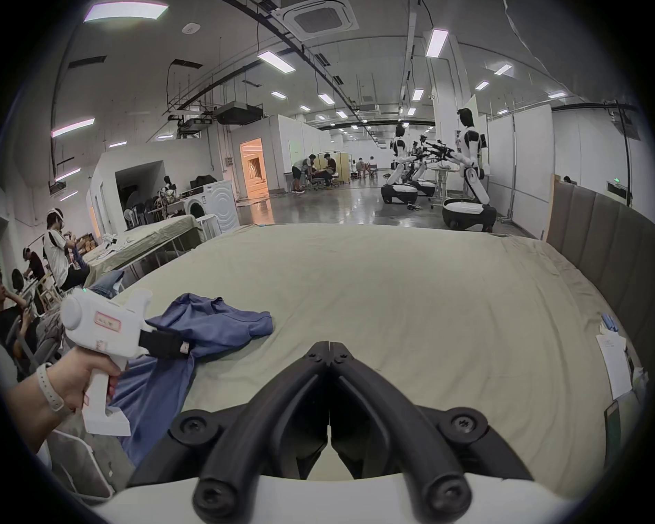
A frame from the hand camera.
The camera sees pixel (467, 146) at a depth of 5.4ft.
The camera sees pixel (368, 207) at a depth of 12.0ft.
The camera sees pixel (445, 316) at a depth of 1.2ft.
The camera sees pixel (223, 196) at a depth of 8.3ft.
